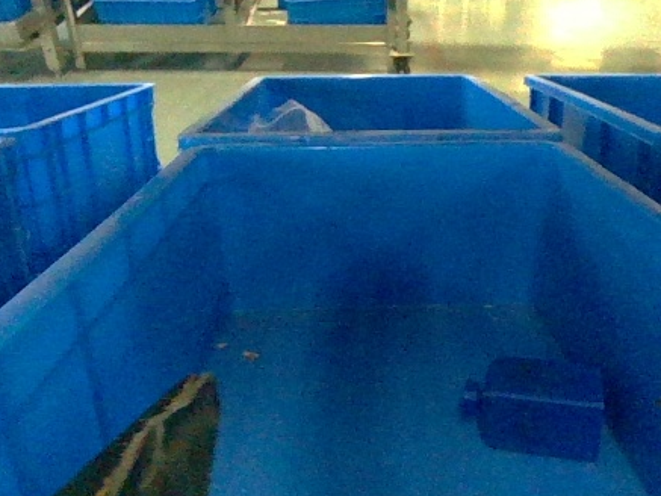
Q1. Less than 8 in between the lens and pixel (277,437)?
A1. nope

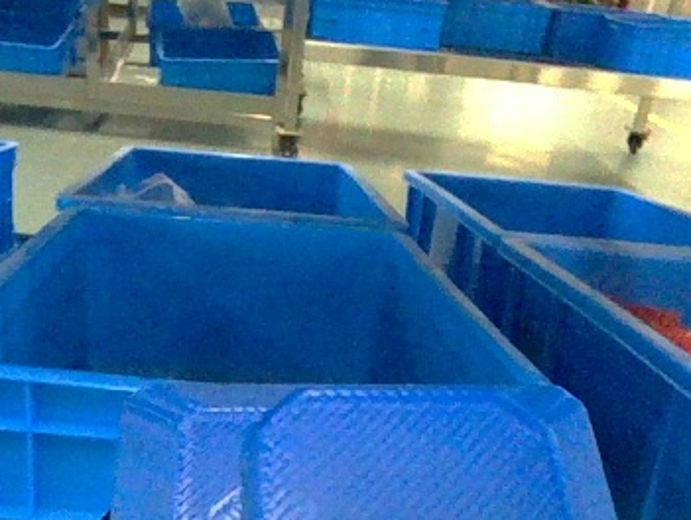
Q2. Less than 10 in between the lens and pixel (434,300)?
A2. nope

